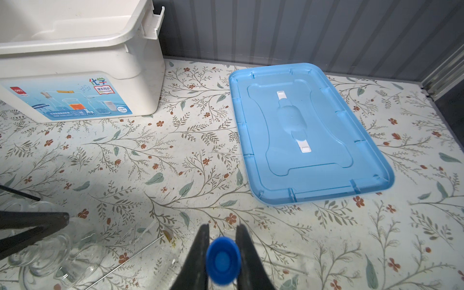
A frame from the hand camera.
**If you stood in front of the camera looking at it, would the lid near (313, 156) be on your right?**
No.

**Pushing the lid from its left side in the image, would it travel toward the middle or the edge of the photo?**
The edge.

